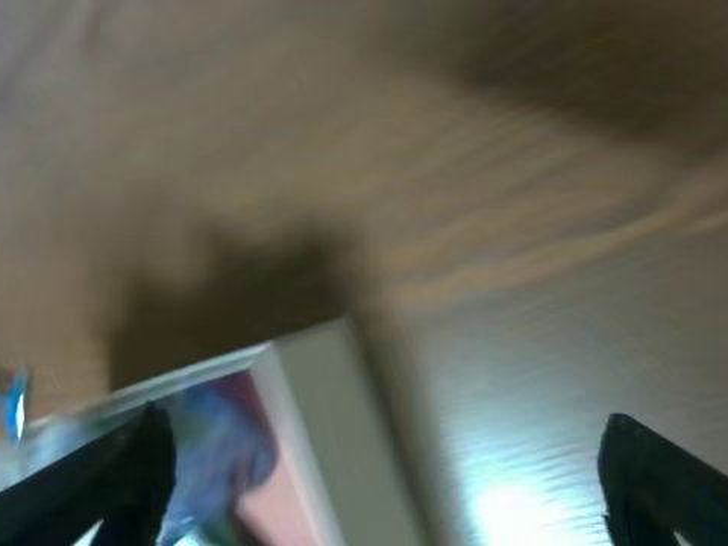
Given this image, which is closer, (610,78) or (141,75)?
(610,78)

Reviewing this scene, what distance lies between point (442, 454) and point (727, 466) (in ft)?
0.448

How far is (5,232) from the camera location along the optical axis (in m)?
0.383

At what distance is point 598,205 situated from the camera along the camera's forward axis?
23.8 cm

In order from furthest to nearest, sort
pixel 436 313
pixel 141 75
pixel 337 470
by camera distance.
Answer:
pixel 141 75 > pixel 436 313 > pixel 337 470

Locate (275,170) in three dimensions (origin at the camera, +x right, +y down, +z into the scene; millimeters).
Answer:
(-53, -62, 301)

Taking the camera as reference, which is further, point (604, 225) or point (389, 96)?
point (389, 96)

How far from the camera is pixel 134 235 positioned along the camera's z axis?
13.38 inches

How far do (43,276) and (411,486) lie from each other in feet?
0.993

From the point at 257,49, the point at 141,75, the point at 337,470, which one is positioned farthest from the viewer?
the point at 141,75

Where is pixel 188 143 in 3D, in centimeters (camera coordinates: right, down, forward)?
(-11.2, -8.4, 32.2)

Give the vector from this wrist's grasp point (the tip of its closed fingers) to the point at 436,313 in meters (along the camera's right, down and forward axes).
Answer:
(0.035, -0.012, 0.174)

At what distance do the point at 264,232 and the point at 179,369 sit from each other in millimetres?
110

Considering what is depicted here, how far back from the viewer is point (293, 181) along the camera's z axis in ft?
0.973

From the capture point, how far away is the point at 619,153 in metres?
0.234

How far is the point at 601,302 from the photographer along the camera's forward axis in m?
0.239

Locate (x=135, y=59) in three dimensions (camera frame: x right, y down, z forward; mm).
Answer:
(-152, -143, 334)

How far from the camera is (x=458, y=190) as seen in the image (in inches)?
10.32

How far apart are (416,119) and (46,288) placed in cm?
29.7

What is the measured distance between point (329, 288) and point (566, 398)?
14.2 cm

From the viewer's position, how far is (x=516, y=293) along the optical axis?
25.3 centimetres

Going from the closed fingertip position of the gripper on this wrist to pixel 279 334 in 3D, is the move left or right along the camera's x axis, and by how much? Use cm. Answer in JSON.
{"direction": "left", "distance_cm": 5.5}

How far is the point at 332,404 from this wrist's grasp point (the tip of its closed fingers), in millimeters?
162

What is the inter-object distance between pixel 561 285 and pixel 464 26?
0.146m

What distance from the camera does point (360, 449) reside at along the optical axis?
25.7 centimetres

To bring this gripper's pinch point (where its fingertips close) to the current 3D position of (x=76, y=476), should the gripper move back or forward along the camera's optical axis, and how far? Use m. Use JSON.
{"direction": "back", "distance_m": 0.025}
